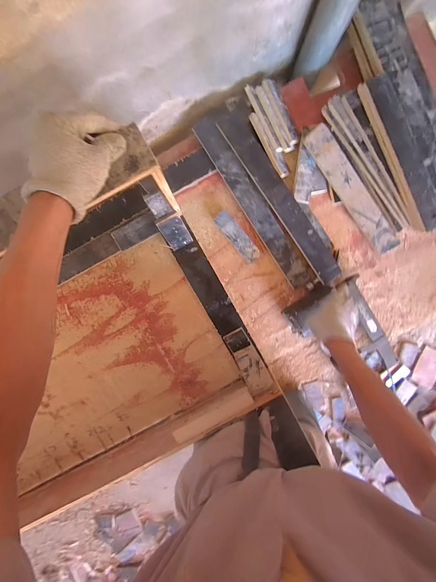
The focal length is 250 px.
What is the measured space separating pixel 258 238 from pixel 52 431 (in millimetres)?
877

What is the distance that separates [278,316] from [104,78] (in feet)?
2.199

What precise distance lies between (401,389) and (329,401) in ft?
1.401

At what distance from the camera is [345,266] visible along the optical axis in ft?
2.429

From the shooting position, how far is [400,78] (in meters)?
0.610

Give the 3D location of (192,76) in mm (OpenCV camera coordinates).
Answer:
(-56, -476, 565)

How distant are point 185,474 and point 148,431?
32.0 cm

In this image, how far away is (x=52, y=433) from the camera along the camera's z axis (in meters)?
0.806

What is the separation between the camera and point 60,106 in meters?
0.456

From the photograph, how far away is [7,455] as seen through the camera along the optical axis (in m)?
0.224

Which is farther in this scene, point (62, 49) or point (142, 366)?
point (142, 366)

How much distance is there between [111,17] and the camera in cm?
37.1

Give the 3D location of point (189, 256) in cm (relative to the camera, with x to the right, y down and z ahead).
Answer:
(-8.2, -9.8, 72.8)

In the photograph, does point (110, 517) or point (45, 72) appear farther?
point (110, 517)

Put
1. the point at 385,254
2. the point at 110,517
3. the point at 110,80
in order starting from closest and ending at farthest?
the point at 110,80
the point at 385,254
the point at 110,517

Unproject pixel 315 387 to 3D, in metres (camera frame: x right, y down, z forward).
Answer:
(0.571, 0.563, 1.496)

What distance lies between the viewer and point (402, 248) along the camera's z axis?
2.403 feet

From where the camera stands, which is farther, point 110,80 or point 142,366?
point 142,366

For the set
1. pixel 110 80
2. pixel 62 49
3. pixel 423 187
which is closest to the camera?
pixel 62 49

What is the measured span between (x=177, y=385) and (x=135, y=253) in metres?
0.419

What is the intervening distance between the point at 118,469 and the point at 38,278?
65.0cm

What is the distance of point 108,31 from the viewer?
38.6 cm

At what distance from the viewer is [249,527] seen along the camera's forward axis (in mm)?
231
